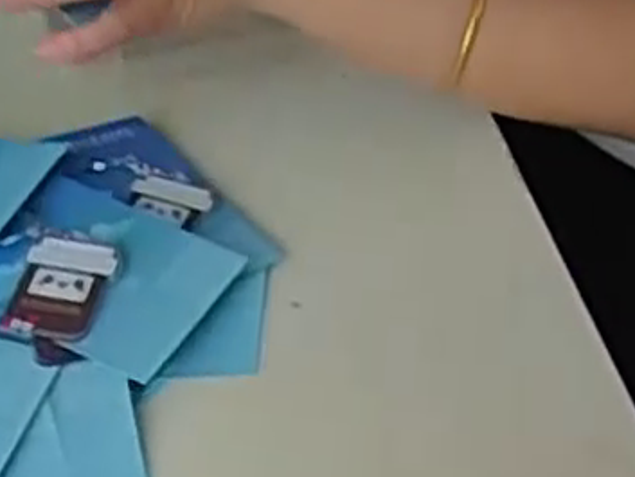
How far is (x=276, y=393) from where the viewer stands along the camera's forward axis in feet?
1.695

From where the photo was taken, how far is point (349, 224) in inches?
24.35

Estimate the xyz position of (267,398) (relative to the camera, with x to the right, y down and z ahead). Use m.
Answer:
(-0.021, 0.066, 0.513)

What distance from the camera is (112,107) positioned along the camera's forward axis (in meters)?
0.665

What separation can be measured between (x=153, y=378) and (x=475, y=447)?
0.134 m

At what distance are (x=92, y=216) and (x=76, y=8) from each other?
99mm

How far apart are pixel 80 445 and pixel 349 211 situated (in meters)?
0.192

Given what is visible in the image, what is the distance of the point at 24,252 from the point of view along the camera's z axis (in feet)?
1.802

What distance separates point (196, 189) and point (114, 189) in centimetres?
4.0

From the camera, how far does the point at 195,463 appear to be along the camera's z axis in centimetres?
48.7

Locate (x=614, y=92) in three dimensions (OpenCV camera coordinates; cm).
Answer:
(15.3, -7.5, 63.0)

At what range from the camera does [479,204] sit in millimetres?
623

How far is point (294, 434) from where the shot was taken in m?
0.497

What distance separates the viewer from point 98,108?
66.8cm

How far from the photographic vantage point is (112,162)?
0.611 metres

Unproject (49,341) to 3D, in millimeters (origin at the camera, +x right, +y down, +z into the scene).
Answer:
(-111, 42, 519)

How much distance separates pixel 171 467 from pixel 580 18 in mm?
301

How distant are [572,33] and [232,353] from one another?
9.44 inches
